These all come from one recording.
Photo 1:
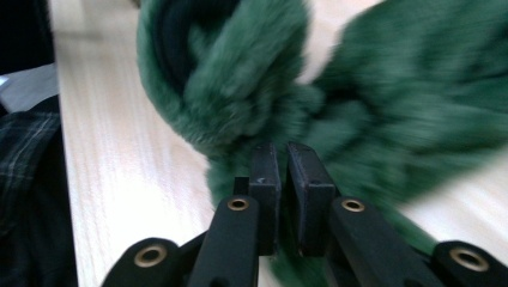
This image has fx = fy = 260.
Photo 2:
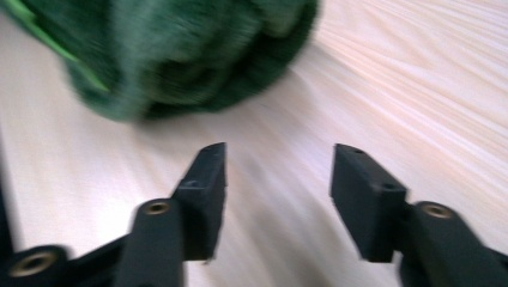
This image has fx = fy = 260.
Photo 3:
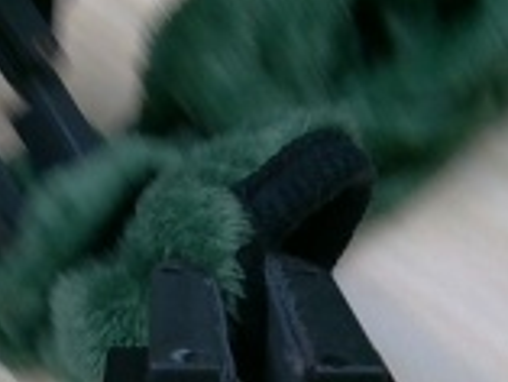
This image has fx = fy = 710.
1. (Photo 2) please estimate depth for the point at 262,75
It's 163 mm away.
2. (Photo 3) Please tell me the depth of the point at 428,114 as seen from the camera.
It's roughly 224 mm from the lens.
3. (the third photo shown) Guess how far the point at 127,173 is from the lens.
Somewhere near 161 mm.
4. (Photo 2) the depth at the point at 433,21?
Approximately 180 mm.
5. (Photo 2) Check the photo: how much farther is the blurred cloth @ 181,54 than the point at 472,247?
By about 58 mm.
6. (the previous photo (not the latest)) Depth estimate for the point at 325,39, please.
It's about 181 mm away.
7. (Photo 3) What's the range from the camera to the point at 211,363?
The camera is 75 mm from the point at 211,363.
